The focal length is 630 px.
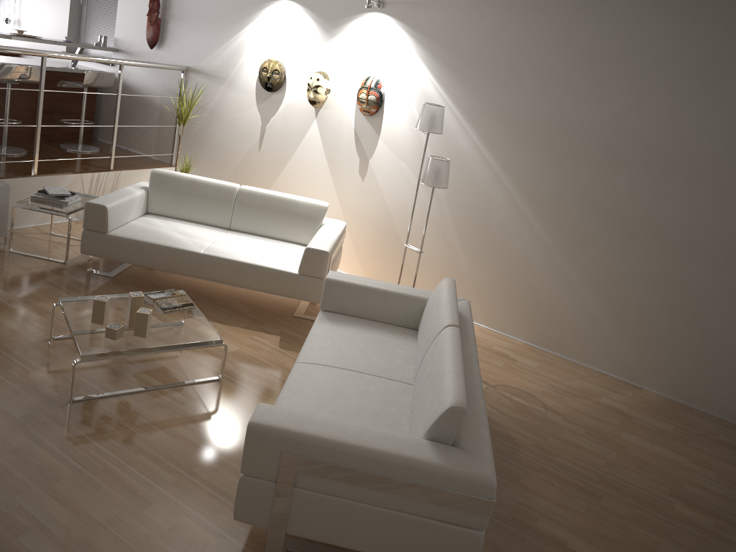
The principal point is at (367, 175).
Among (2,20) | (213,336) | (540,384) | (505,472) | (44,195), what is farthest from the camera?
(2,20)

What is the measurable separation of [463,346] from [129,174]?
4207mm

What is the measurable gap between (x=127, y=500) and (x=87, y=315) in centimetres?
122

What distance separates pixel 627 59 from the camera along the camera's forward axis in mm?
4325

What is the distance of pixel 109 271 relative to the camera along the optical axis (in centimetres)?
475

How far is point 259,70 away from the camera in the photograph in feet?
19.5

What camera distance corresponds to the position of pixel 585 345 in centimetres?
460

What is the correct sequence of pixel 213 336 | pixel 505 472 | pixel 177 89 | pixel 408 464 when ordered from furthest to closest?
1. pixel 177 89
2. pixel 213 336
3. pixel 505 472
4. pixel 408 464

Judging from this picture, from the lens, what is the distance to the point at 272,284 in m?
4.37

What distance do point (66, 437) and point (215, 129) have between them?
12.6ft

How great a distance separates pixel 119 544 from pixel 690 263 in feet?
12.1

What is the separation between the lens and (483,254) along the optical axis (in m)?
4.95

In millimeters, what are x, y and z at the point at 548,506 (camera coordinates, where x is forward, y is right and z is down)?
(2970, 853, 1562)

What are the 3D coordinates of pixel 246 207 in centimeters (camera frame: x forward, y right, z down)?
(497, -96, 25)

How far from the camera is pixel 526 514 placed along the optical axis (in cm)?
289

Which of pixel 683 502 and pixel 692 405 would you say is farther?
pixel 692 405

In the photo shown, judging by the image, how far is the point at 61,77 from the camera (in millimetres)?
6686

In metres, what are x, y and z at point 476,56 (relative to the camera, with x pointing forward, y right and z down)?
(4.87, 0.84, -0.92)

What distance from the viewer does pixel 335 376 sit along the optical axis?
2998 mm

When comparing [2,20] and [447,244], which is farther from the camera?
[2,20]

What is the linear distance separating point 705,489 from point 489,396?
122 cm

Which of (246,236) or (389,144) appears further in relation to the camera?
(389,144)

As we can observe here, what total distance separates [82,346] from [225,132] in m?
3.36
